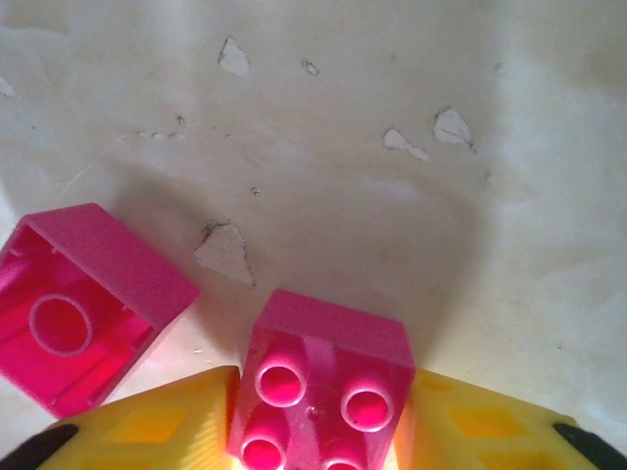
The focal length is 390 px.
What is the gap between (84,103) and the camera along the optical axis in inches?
3.39

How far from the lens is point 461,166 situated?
0.264 ft

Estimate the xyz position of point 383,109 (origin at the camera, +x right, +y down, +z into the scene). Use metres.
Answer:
(0.014, -0.027, 0.080)

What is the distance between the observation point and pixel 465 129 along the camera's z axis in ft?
0.259

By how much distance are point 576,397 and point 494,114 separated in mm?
67

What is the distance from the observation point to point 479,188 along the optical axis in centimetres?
8.1

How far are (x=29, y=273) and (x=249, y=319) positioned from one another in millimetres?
46

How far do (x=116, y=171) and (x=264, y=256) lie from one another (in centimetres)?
3.9

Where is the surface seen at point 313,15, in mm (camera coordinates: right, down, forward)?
(0, -45, 77)

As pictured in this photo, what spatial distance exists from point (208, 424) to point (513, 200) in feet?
0.243

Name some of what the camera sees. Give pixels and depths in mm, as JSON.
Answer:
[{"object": "pink lego", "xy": [328, 343], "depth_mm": 72}]

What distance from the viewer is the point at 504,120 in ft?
0.255

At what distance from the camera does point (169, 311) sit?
7.7 cm

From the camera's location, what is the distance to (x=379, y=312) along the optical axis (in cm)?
8.9

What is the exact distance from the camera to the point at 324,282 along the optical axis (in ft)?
0.292
